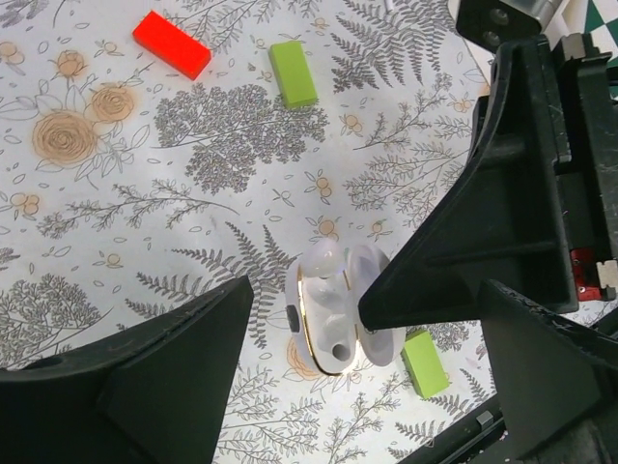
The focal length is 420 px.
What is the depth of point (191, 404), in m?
0.100
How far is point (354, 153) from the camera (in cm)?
35.3
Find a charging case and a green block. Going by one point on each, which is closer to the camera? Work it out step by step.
Charging case: pixel (329, 309), depth ≈ 17.5 cm
Green block: pixel (292, 72), depth ≈ 33.3 cm
Compare the depths: 17.5 < 33.3
Closer to the camera: charging case
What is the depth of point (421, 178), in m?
0.368
